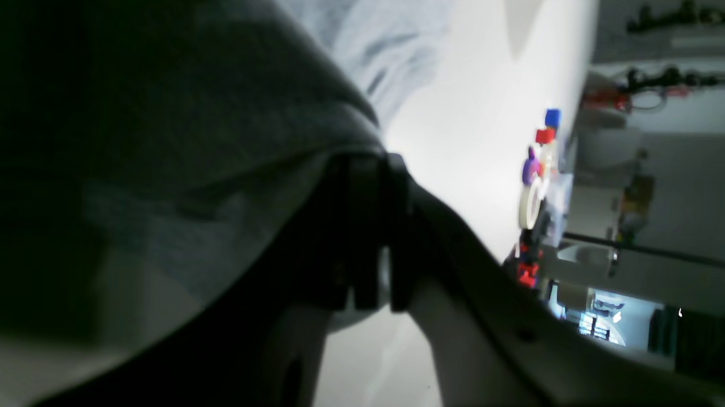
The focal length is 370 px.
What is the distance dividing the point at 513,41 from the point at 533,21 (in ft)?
0.425

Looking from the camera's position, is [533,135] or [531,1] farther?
[533,135]

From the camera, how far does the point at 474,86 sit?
0.454m

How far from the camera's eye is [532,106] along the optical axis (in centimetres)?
76.7

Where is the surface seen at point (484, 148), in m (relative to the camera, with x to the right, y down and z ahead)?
(0.179, -0.081, 0.535)

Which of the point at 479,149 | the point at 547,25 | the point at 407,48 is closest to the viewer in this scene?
the point at 407,48

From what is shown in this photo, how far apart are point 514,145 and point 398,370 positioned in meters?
0.476

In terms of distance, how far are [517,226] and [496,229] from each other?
0.667 ft

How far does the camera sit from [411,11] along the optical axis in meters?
0.302

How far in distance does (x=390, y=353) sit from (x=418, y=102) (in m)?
0.257

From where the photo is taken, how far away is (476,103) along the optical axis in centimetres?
47.1

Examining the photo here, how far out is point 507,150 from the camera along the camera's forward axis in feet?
2.150

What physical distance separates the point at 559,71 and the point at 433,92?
798 millimetres

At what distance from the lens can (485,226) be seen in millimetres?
623

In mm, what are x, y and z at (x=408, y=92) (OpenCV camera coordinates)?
(40, -96, 322)

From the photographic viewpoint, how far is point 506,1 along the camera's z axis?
49.2 centimetres

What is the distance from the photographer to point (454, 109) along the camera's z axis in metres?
0.414

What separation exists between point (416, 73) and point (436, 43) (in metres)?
0.048

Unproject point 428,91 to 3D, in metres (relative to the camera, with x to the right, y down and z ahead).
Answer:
(0.063, -0.107, 0.352)

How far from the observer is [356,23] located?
9.77 inches

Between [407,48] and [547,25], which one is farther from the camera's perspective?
[547,25]

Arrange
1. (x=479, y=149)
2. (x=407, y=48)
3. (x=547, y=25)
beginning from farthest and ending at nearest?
(x=547, y=25)
(x=479, y=149)
(x=407, y=48)
